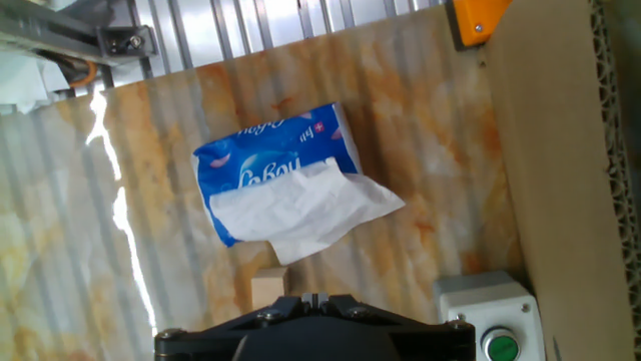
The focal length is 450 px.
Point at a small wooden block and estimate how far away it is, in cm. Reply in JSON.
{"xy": [270, 285], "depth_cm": 41.9}
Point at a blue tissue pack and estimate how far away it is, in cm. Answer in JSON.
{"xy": [243, 159], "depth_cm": 39.0}
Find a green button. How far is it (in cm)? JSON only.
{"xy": [504, 346], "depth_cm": 35.9}
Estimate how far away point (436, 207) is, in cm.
43.5
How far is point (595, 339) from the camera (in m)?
0.21
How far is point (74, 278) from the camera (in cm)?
46.2
